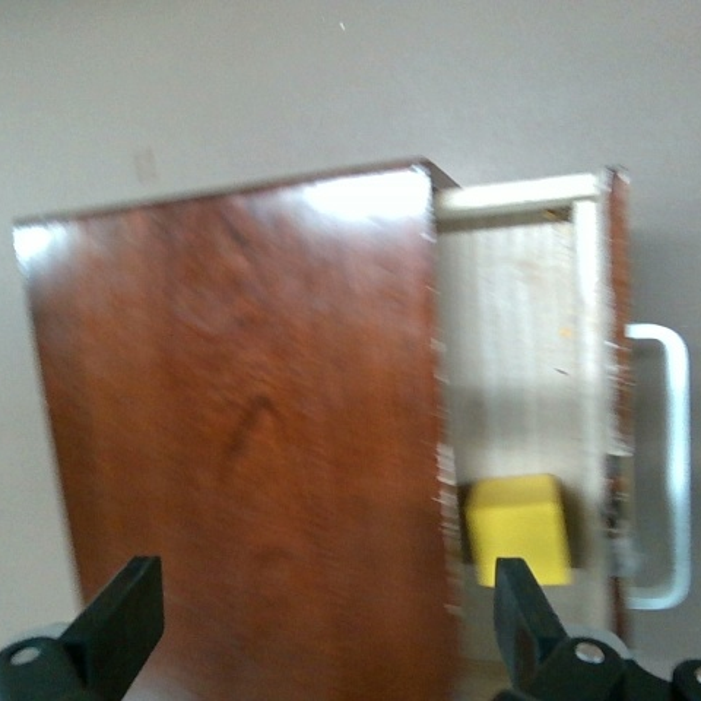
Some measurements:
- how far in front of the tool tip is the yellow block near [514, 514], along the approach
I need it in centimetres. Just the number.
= 15.1
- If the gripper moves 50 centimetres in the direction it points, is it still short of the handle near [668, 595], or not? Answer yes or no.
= no
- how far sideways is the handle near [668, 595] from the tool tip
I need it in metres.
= 0.259 right
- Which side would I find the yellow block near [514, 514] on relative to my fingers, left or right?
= right
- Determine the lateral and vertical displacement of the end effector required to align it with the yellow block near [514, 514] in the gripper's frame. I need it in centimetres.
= 9.4 right, then 4.0 down
